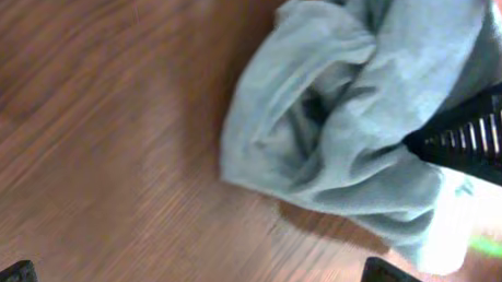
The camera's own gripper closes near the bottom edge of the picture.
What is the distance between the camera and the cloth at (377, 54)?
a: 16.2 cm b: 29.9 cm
a
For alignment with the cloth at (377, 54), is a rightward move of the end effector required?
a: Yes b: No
a
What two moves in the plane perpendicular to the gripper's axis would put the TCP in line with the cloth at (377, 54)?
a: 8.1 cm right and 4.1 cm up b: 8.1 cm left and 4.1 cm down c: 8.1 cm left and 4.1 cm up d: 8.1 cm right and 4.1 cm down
a
